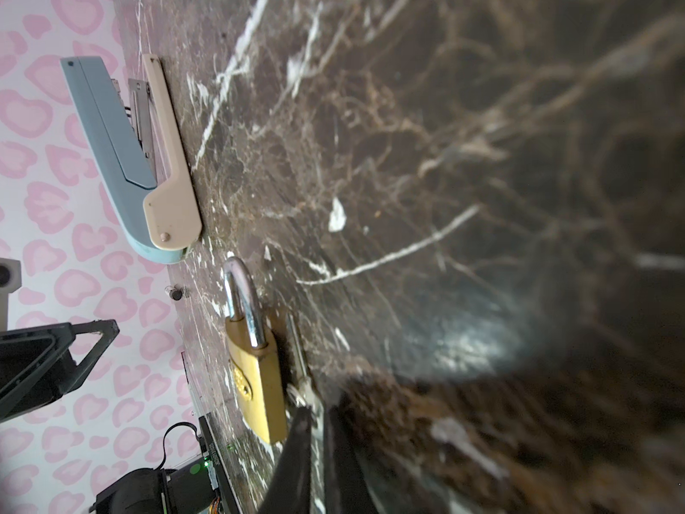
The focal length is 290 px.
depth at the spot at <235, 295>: 5 inches
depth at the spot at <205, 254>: 9 inches
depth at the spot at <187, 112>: 7 inches
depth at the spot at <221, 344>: 9 inches
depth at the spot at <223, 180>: 6 inches
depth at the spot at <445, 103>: 2 inches
